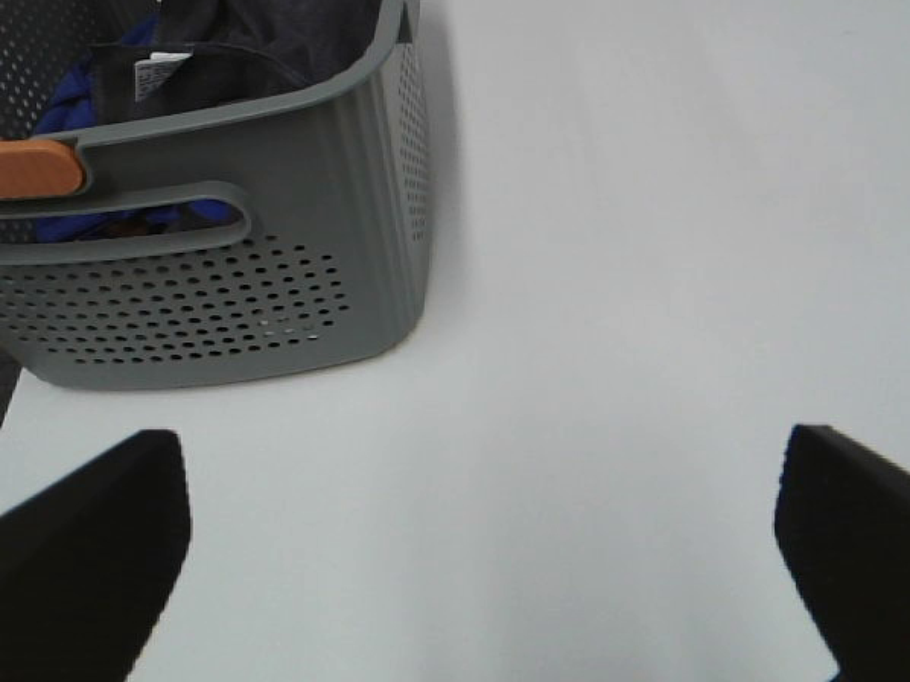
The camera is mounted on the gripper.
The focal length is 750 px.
In this camera frame, the fingers aim at the towel at 289,20 once they move up.
Lining my fingers up with the grey basket at 227,285 takes a sideways move of 11.8 centimetres to the left.
Lining my fingers up with the towel at 289,20 takes a sideways move of 12.1 centimetres to the left.
The towel at 289,20 appears at a camera distance of 49.5 centimetres.
